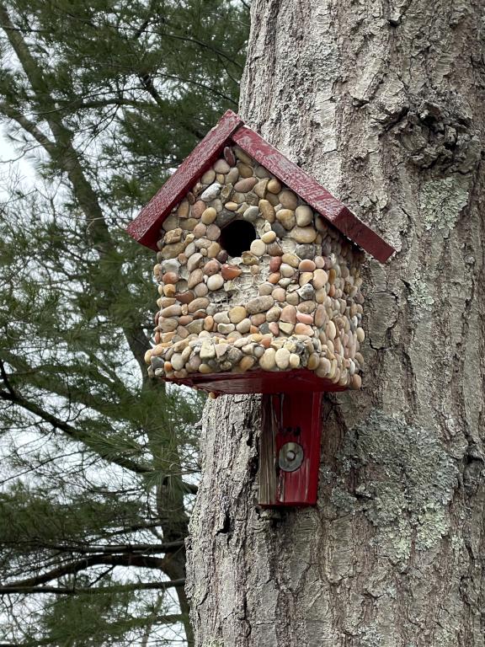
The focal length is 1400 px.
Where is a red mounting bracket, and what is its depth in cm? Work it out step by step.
Location: (290, 449)
Opposite edges: (285, 505), (294, 393)
Size in pixels = √((294 - 285)² + (505 - 393)²) = 112 px
Real size ≈ 10.8 cm
Depth = focal length · real size / size in pixels = 1400 · 10.8 / 112 = 135.0 cm
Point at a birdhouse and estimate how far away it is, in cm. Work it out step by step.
Location: (259, 292)
Opposite edges: (222, 117), (306, 501)
Size in pixels = √((306 - 222)² + (501 - 117)²) = 393 px
Real size ≈ 35.6 cm
Depth = focal length · real size / size in pixels = 1400 · 35.6 / 393 = 126.8 cm
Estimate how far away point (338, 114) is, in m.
1.440
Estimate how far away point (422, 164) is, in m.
1.421
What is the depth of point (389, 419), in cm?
135.9
